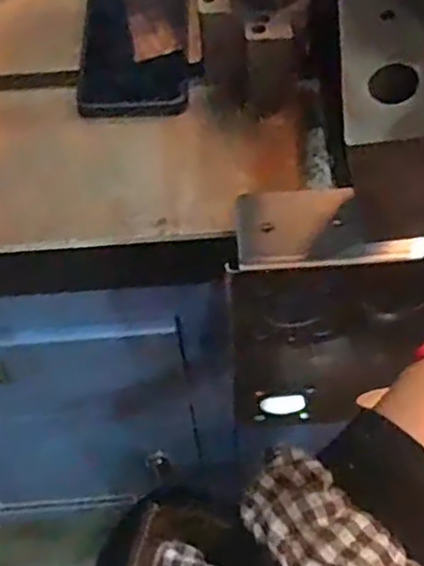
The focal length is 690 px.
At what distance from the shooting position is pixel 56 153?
0.48 m

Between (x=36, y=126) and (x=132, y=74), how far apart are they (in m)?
0.08

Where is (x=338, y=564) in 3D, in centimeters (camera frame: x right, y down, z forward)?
(4.5, 10.0, 24.2)

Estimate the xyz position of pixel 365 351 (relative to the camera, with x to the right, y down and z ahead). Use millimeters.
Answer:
(91, 41, 406)

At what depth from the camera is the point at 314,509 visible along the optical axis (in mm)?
253

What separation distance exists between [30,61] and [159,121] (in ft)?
0.44

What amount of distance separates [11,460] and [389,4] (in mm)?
765

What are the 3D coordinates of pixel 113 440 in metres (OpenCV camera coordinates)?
(-0.115, 0.185, 0.805)

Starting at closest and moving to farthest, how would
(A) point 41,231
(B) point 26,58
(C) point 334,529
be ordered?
(C) point 334,529 → (A) point 41,231 → (B) point 26,58

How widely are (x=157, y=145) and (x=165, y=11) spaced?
0.349 feet

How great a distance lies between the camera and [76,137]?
0.49 metres

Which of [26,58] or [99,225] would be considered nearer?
[99,225]

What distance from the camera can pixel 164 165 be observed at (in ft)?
1.54

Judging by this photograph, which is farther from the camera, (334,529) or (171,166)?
(171,166)

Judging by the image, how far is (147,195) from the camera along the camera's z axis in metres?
0.46

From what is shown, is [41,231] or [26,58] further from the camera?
[26,58]

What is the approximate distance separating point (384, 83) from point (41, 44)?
0.45 metres

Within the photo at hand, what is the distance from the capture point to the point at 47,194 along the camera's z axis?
46.7 cm

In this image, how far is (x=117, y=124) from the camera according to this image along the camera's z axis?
0.49 m

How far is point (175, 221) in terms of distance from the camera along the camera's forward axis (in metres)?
0.45

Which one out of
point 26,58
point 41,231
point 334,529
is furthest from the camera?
point 26,58

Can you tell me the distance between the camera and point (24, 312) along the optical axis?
20.79 inches

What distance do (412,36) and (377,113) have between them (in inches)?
0.86
